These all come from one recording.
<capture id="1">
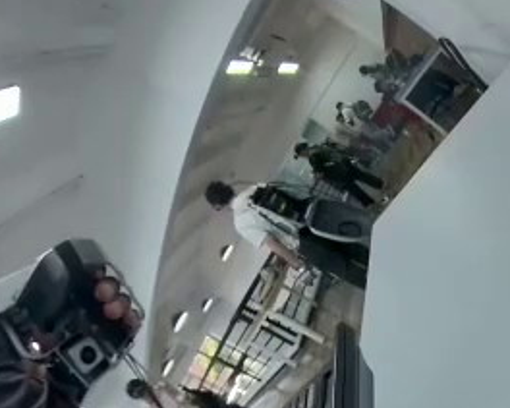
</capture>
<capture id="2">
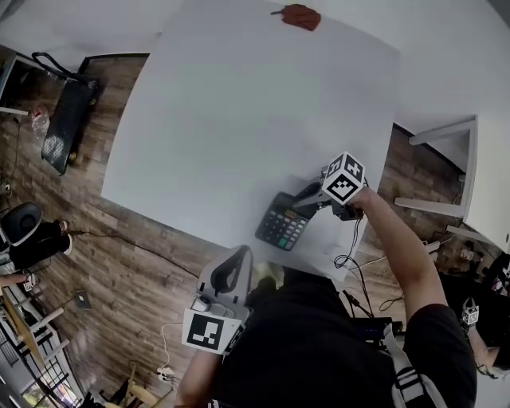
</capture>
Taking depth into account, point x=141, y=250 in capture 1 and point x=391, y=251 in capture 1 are 280.1 cm apart.
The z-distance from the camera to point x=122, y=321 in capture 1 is 29.9 cm.
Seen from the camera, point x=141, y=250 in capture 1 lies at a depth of 289.5 cm.
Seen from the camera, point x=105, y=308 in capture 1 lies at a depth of 29.3 cm.
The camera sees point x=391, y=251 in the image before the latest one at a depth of 46.1 cm.
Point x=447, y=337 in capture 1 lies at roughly 20.1 cm from the camera.
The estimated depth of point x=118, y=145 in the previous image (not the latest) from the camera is 256.1 cm.
